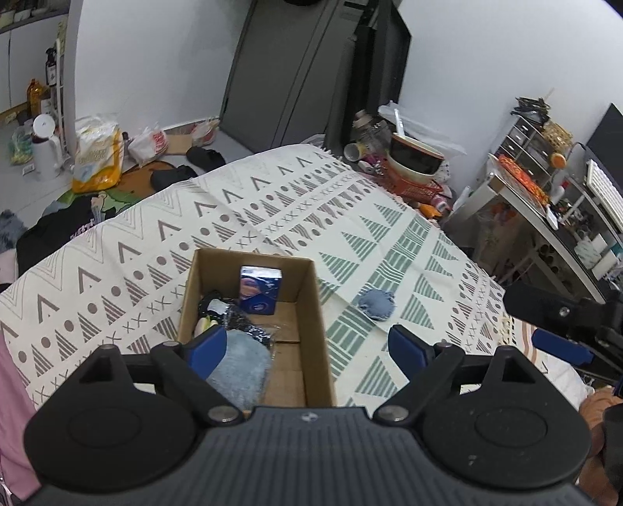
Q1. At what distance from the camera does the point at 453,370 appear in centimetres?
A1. It's about 7.8 cm away.

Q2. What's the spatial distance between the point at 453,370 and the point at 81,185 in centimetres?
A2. approx 132.2 cm

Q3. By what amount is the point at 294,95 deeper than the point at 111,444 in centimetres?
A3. Approximately 120.8 cm.

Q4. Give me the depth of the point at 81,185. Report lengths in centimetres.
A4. It's roughly 89.4 cm from the lens.

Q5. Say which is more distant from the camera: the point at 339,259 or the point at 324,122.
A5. The point at 324,122 is farther.

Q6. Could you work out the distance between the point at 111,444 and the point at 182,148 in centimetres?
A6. Looks like 152.1 cm.

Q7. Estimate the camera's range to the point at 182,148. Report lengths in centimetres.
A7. About 129.9 cm.

